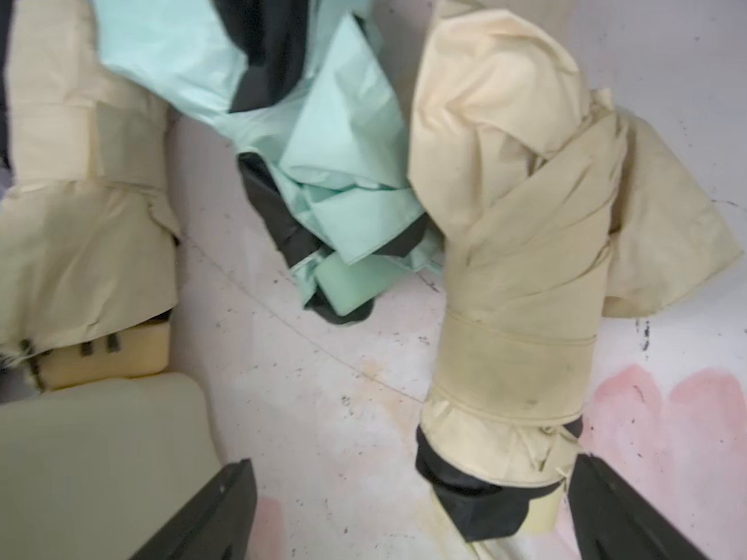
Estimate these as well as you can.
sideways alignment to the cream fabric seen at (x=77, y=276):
left 141 mm
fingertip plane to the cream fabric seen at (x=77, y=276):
79 mm
